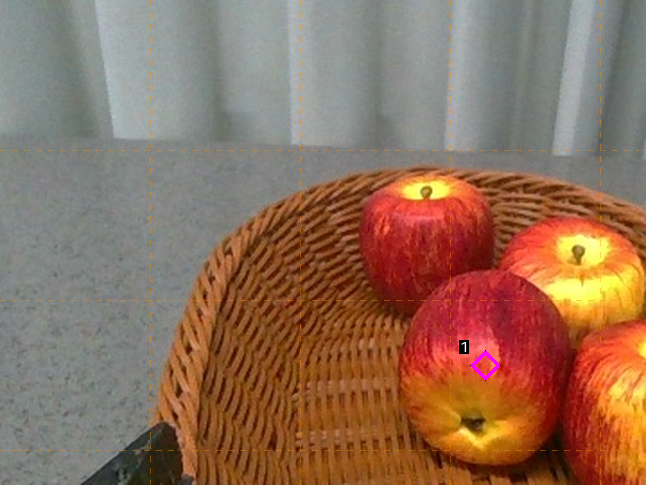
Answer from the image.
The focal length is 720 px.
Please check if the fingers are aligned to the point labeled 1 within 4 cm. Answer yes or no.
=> no
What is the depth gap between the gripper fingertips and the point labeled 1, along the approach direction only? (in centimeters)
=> 13.0 cm
